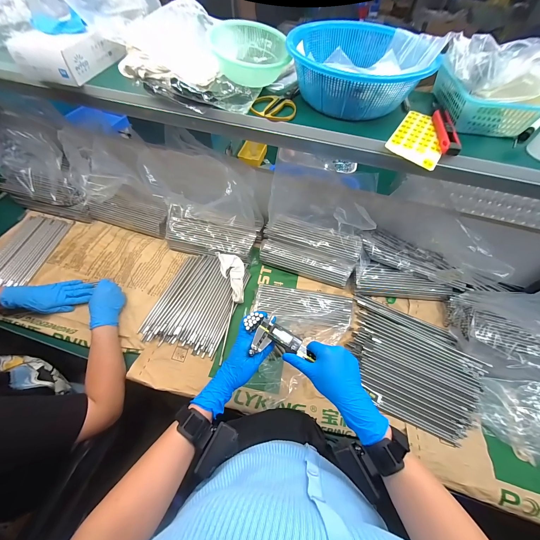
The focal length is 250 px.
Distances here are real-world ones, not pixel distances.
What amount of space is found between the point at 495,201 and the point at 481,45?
1.929 feet

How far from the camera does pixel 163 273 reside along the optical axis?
0.790 meters

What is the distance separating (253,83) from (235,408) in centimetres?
70.3

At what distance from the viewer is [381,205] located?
0.720m

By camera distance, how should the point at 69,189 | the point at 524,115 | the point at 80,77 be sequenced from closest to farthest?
the point at 524,115
the point at 80,77
the point at 69,189

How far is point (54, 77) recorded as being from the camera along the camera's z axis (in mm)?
512

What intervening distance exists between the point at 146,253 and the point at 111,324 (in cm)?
26.7

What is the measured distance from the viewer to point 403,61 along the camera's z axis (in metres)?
0.515

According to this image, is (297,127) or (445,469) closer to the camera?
(297,127)

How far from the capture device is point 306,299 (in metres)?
0.712

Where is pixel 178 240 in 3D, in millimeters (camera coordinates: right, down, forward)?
(-302, -96, 813)

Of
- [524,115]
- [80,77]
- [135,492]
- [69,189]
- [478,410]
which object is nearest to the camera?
[135,492]

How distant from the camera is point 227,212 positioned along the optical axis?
77.6cm

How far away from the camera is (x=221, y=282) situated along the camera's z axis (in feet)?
2.421

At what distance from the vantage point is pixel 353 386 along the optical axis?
36.7cm

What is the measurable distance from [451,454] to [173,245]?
3.048ft

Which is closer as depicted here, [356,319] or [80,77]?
[80,77]

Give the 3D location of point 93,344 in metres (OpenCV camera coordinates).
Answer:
(-0.441, 0.186, 0.614)

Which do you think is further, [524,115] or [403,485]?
[524,115]

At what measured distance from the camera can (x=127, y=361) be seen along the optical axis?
2.145ft

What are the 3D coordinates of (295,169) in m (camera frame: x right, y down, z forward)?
(0.063, -0.249, 0.613)

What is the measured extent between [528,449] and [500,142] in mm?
665

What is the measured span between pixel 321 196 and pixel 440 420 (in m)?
0.633
